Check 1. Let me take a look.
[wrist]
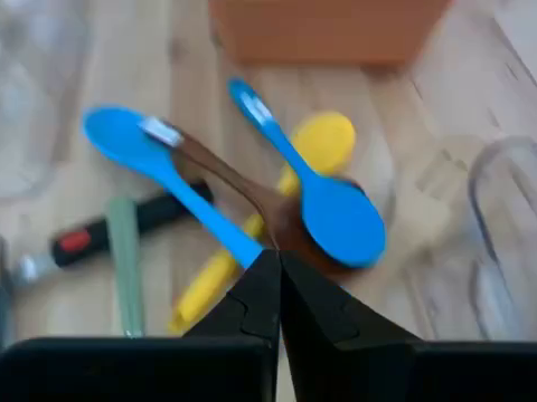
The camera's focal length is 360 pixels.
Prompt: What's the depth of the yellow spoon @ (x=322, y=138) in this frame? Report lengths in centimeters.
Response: Around 28.4 centimetres.

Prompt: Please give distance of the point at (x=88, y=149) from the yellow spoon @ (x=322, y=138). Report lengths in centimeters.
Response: My estimate is 20.0 centimetres.

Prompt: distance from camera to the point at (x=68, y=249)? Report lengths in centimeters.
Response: That's 23.9 centimetres.

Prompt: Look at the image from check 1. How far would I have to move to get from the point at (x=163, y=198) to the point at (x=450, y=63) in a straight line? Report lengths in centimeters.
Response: They're about 26.9 centimetres apart.

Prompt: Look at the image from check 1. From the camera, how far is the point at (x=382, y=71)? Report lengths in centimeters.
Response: About 32.8 centimetres.

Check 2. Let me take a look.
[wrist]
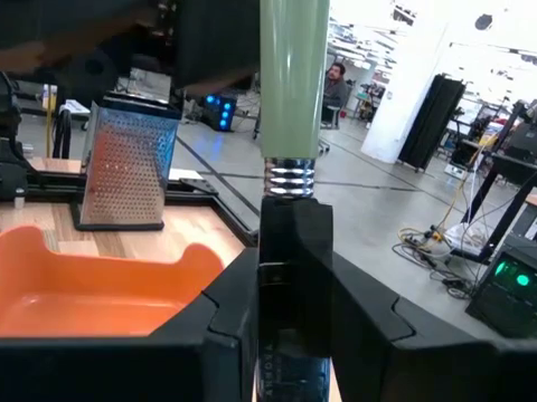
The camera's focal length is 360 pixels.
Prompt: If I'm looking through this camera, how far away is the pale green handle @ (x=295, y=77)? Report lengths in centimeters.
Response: That's 8.0 centimetres.

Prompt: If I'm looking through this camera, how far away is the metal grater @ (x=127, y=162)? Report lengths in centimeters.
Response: Roughly 49.3 centimetres.

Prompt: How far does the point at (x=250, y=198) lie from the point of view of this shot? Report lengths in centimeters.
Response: It's about 313.1 centimetres away.

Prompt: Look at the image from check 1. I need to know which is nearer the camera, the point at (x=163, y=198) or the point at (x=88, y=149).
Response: That would be the point at (x=163, y=198).

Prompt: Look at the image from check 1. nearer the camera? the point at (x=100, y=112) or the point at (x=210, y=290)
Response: The point at (x=210, y=290) is in front.

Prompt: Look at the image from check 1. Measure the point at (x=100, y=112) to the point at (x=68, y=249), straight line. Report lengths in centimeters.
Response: They're about 12.2 centimetres apart.

